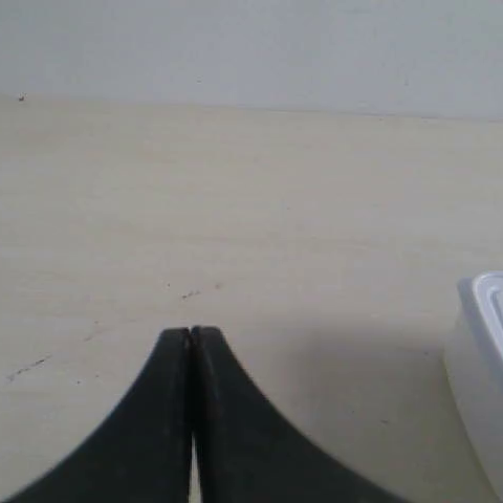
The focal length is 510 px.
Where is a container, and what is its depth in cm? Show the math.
Location: (490, 367)
Edge pixels: (483, 274), (483, 467)
Size in the image = 467 - 274 = 193 px
Actual size ≈ 10.5 cm
Distance = focal length · actual size / size in the image = 510 · 10.5 / 193 = 27.7 cm
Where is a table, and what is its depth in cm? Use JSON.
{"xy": [114, 210], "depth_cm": 47.2}
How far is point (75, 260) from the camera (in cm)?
41.2
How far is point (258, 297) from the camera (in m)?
0.38
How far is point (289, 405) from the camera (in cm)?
30.8
